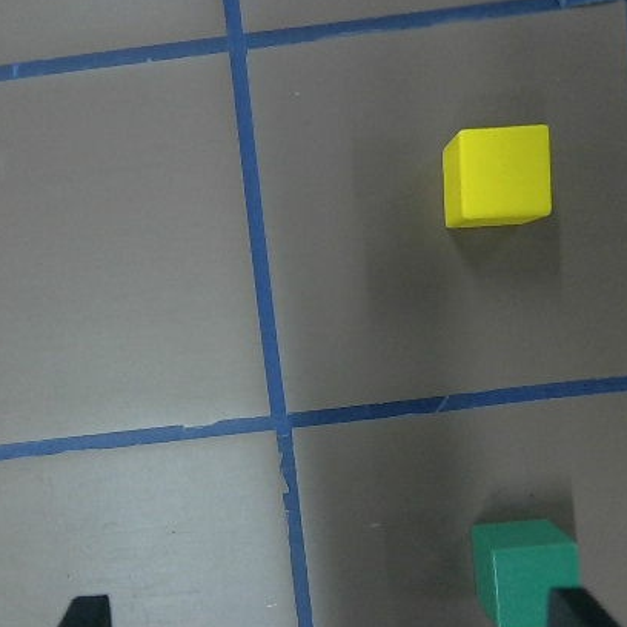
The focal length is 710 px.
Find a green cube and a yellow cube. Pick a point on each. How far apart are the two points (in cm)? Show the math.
Green cube: at (521, 557), depth ≈ 40.8 cm
Yellow cube: at (498, 168), depth ≈ 39.3 cm
Gap in the image plane ≈ 21.9 cm
Depth gap = 40.8 - 39.3 = 1.5 cm
Total distance = √(gap in the image plane² + depth gap²) = √(21.9² + 1.5²) = 22.0 cm
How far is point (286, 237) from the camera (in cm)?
44.8
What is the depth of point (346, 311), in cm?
45.0
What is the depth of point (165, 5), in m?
0.441
